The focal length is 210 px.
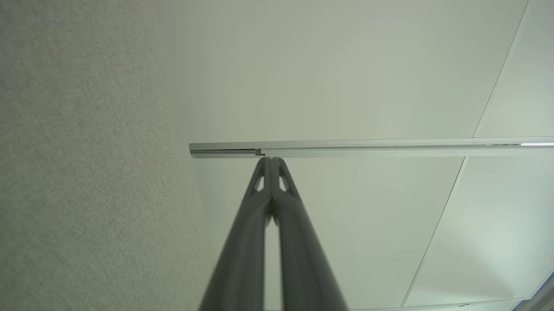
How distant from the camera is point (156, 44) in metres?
0.310

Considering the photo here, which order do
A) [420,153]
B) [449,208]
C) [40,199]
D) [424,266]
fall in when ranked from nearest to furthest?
[40,199] → [420,153] → [449,208] → [424,266]

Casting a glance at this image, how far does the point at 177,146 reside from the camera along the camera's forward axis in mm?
364

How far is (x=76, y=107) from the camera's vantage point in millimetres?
169

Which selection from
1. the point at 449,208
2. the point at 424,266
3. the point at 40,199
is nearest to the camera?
the point at 40,199

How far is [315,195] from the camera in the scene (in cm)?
85.4

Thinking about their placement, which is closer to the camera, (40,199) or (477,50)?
(40,199)

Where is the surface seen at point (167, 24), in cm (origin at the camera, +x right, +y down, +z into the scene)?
(-30.5, -34.1, 58.0)

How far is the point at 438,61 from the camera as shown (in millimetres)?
636

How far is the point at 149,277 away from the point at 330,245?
2.883ft

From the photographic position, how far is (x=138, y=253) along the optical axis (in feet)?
0.773

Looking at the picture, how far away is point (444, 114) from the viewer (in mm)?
710

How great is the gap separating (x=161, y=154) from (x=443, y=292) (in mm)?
1610

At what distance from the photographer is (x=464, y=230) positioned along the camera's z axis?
930 mm

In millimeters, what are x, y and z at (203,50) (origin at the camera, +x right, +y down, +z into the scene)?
(-215, -283, 614)

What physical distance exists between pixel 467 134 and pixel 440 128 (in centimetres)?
11.2

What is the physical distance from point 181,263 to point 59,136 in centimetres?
27.6

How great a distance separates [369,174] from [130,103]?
79.0 centimetres

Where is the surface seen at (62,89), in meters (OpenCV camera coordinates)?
(-0.165, -0.044, 0.156)

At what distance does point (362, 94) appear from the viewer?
0.678 m

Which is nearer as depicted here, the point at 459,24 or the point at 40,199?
the point at 40,199

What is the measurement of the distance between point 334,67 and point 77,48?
60.3cm

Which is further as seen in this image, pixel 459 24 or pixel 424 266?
pixel 424 266
